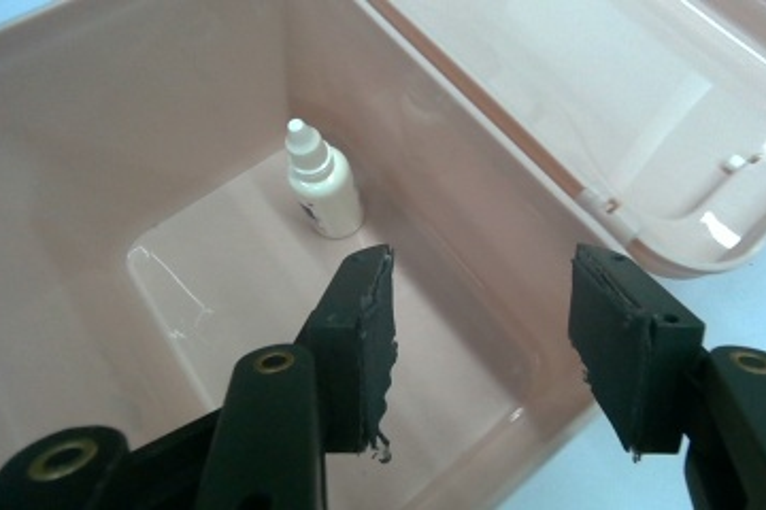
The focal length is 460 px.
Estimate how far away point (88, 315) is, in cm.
19.7
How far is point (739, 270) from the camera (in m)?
0.264
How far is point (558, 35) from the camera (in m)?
0.209
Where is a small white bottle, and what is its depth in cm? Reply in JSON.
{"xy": [320, 179], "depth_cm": 21.4}
